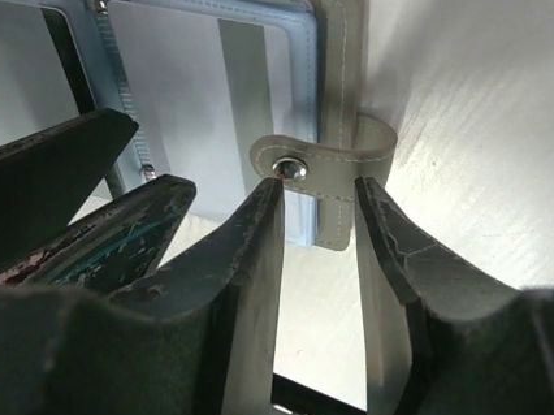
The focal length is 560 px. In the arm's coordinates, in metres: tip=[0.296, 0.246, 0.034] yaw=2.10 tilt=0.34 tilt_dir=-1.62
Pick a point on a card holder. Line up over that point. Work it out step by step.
Card holder: pixel (210, 47)
Going straight down, the gripper lands at: (327, 164)
Error right in the picture ~ -0.037 m
Error up in the picture ~ 0.026 m
Picture right, in the arm's axes = (cos(yaw), sin(yaw)) = (cos(2.10), sin(2.10)) = (-0.505, 0.863)
Picture up, in the arm's axes = (-sin(yaw), cos(yaw)) = (-0.863, -0.505)
Move = error right * picture right + error up * picture up = -0.037 * (-0.505, 0.863) + 0.026 * (-0.863, -0.505) = (-0.004, -0.045) m
Target = tip + move = (0.296, 0.246) + (-0.004, -0.045) = (0.292, 0.201) m
Distance to move = sqrt((-0.004)**2 + (-0.045)**2) = 0.045 m
Already lined up (within 0.02 m)? 0.045 >= 0.02, so no
